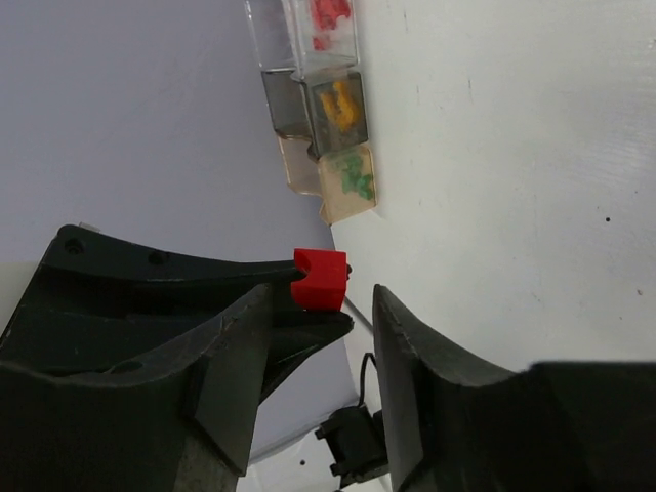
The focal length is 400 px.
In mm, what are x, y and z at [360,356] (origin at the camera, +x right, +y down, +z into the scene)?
(47, 220, 786)

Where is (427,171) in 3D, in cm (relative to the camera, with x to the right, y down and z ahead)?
(8.1, -6.3, 35.5)

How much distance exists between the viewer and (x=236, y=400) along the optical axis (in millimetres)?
102

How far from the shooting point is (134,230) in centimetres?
62.0

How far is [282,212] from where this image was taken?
2.295 ft

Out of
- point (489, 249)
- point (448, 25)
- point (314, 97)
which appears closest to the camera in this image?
point (448, 25)

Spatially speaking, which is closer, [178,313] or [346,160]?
[178,313]

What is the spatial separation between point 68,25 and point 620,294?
64.7cm

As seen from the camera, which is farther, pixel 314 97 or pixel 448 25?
pixel 314 97

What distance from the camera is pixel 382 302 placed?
0.411ft

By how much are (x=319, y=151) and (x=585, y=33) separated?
0.27 m

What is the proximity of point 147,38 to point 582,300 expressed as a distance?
591 millimetres

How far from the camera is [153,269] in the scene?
0.16m

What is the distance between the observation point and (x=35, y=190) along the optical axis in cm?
55.3

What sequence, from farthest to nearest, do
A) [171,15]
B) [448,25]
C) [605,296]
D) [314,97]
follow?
[171,15] > [314,97] > [448,25] > [605,296]

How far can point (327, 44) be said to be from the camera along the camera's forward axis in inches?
17.42

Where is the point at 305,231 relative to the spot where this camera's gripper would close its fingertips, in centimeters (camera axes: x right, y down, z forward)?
(-5.0, -4.1, 58.0)

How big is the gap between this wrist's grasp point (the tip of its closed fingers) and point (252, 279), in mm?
30

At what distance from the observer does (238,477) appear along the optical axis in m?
0.11

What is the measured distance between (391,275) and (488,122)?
0.921 feet

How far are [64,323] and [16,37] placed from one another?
0.54 metres

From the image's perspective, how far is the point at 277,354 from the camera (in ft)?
0.52

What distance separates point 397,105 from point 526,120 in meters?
0.15

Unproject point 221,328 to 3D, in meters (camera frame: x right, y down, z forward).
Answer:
(-0.028, 0.021, 0.099)

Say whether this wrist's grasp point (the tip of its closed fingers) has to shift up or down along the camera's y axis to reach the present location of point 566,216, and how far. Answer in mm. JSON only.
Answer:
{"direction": "up", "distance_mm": 34}

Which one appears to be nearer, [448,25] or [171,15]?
[448,25]

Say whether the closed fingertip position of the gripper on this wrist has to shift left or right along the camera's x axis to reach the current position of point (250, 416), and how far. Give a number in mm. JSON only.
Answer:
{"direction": "left", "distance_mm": 20}
